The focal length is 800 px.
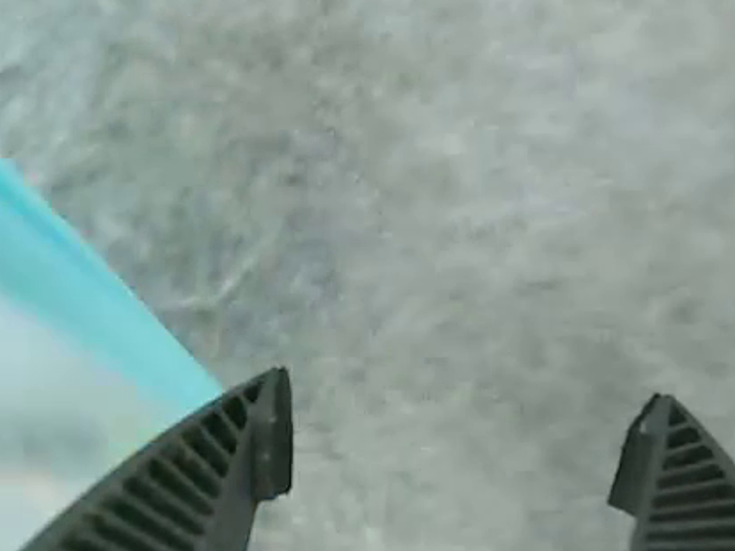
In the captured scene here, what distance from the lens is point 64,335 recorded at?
0.200m

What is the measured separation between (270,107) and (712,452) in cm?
14.8

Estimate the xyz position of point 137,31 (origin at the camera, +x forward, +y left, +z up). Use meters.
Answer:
(0.211, 0.061, 0.065)

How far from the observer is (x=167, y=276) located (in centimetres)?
21.2

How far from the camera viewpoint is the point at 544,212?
0.231 m

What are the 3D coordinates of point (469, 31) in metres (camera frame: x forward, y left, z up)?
(0.228, -0.029, 0.069)

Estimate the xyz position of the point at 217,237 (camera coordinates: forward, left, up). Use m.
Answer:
(0.214, 0.040, 0.010)

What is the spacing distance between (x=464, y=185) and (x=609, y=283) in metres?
0.052

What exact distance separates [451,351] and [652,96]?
0.096 meters

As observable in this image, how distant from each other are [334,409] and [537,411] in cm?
5.9

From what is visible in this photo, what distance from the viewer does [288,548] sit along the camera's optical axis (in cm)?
21.6

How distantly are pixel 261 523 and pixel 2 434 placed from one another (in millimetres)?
70

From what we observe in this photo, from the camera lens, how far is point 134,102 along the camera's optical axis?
0.211 metres

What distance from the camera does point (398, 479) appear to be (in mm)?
222

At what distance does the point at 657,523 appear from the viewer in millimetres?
98

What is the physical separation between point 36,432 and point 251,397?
0.322 feet

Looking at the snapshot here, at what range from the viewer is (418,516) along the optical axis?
0.223 meters

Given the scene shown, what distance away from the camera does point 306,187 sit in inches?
8.62
